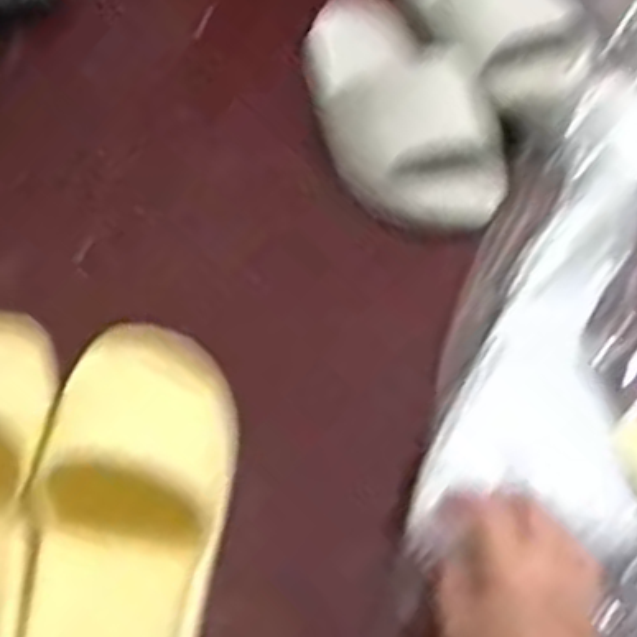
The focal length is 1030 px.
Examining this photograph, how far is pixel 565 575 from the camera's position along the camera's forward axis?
54.0 centimetres

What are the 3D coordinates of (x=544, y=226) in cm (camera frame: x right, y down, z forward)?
(16.1, -6.7, 74.3)

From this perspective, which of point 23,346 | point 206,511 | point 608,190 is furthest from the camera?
point 608,190

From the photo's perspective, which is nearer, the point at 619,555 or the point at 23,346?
the point at 619,555

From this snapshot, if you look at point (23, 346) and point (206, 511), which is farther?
point (23, 346)

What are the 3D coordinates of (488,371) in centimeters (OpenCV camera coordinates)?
(10.5, 3.2, 65.4)

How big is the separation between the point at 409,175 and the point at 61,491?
36.6cm

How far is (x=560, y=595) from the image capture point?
0.536 meters

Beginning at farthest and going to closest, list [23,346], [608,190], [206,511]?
[608,190], [23,346], [206,511]

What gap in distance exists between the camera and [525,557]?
548mm

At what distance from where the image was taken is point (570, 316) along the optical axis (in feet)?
2.259

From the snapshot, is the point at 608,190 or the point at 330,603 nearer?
the point at 330,603

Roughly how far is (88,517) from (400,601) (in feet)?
0.560

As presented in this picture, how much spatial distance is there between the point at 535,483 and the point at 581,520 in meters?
0.032

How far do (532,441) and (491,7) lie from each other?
37.2 cm

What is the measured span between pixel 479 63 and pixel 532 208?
140 millimetres

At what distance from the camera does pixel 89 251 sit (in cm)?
71.4

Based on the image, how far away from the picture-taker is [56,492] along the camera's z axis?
544 millimetres

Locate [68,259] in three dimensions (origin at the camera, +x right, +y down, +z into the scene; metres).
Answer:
(-0.175, -0.042, 0.709)

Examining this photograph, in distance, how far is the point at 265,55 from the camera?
1.257 m

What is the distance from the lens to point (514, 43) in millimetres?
810

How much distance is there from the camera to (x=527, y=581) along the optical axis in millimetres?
543

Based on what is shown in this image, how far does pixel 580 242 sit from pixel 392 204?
0.145m
